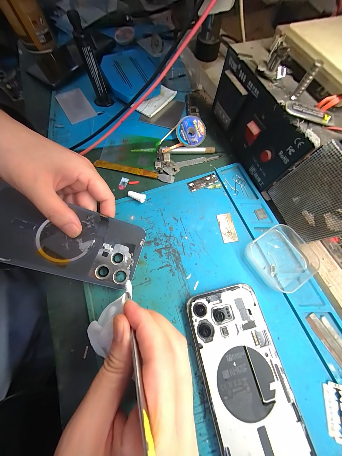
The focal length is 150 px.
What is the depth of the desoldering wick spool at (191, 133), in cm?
22.6
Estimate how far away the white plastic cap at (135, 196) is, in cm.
19.6
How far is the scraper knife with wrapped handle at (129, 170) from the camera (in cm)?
21.4
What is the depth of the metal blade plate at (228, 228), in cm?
18.9
